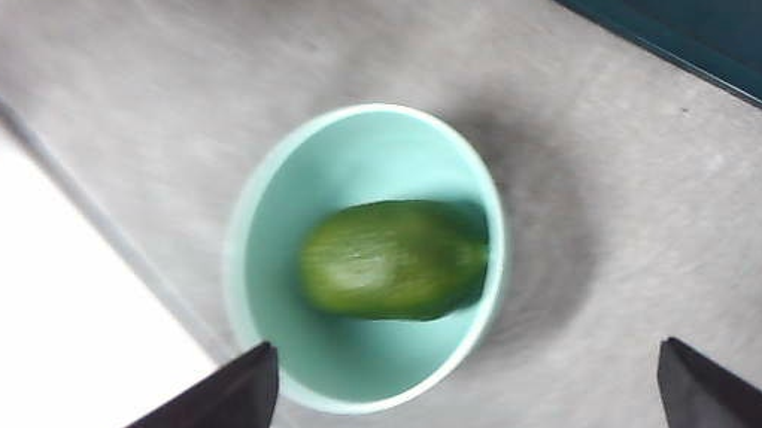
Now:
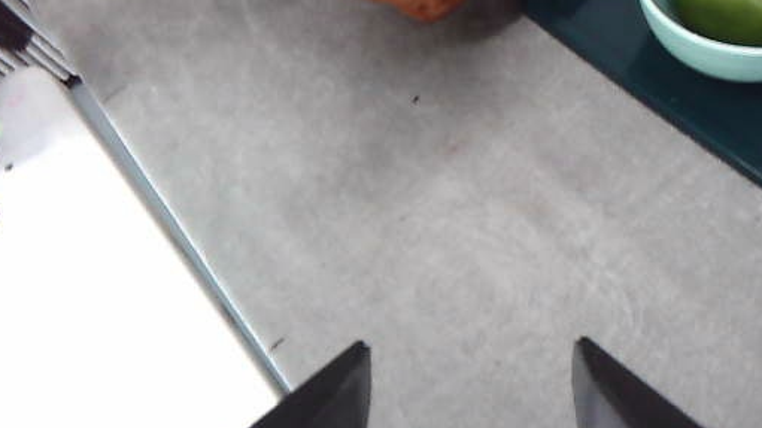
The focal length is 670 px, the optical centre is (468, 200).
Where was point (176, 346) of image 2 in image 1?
[140, 356]
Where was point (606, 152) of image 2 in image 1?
[513, 66]
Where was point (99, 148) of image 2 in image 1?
[33, 168]
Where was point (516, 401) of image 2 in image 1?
hidden
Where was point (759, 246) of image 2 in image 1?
[690, 142]
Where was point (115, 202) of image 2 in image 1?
[58, 221]
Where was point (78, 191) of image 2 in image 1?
[25, 217]
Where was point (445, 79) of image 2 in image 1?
[336, 18]
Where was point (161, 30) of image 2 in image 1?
[59, 29]
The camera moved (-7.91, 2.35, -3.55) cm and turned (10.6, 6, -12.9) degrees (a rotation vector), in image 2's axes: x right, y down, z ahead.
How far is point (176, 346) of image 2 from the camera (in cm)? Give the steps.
Match in image 1: (140, 356)
Lens distortion: small
Corrected for the turn = (140, 356) rotated by (-10.6, -6, 12.9) degrees = (-18, 410)
Shift in x = -18 - 176 = -194 px
Pixels from centre = -18 - 468 = -486 px
Depth = (focal length × move right - pixels from centre × move ahead) / shift = (670 × (-7.91) - (-486) × (-3.55)) / (-194) = (-5299.7 - 1725.3) / (-194) = -7025 / (-194) = 36.2 cm
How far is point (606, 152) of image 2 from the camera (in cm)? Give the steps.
Match in image 1: (513, 66)
Lens distortion: small
Corrected for the turn = (513, 66) rotated by (-10.6, -6, 12.9) degrees = (457, 196)
Shift in x = 457 - 606 = -149 px
Pixels from centre = 457 - 468 = -11 px
Depth = (focal length × move right - pixels from centre × move ahead) / shift = (670 × (-7.91) - (-11) × (-3.55)) / (-149) = (-5299.7 - 39.05) / (-149) = -5338.75 / (-149) = 35.8 cm
